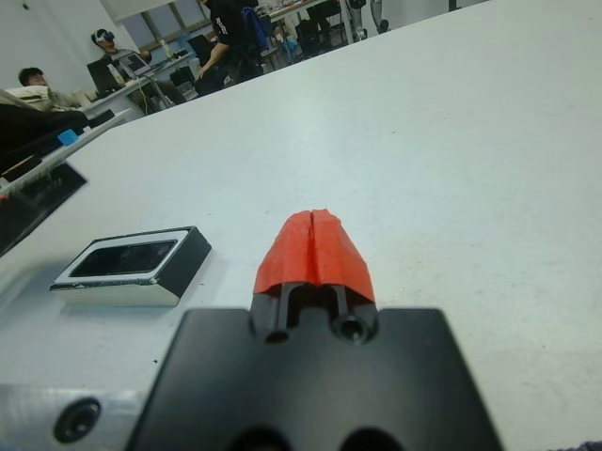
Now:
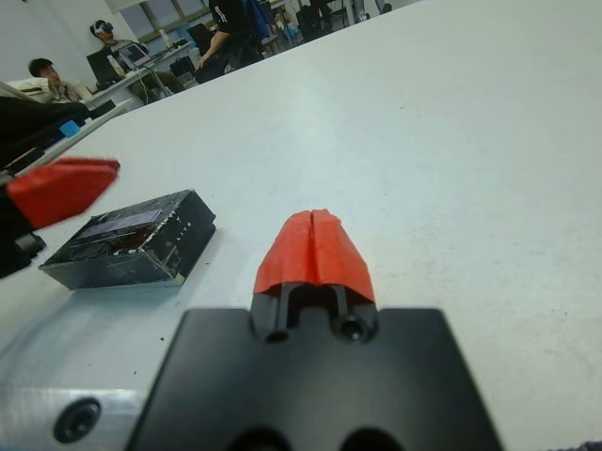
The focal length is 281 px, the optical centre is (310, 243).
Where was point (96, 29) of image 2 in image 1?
[97, 38]
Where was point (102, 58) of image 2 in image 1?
[103, 67]
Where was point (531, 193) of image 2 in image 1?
[515, 223]
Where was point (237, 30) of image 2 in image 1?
[237, 42]
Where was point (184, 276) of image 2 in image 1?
[178, 296]
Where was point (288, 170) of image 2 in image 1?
[283, 190]
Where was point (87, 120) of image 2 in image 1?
[86, 129]
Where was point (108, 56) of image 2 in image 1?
[108, 65]
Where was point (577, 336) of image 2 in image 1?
[553, 370]
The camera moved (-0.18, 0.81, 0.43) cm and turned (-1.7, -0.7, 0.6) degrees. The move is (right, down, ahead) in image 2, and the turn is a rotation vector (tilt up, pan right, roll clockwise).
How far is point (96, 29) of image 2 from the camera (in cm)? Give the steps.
In image 1: (97, 38)
Lens distortion: too large to triangulate
Depth by eye ≈ 254.9 cm
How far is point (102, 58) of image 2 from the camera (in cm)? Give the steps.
In image 1: (103, 67)
Lens distortion: small
Without the rotation = (103, 67) rotated by (1.7, 0.7, -0.6) degrees = (102, 59)
Disparity in y = 59 - 58 = 1 px, too small to triangulate
Depth by eye ≈ 215.1 cm
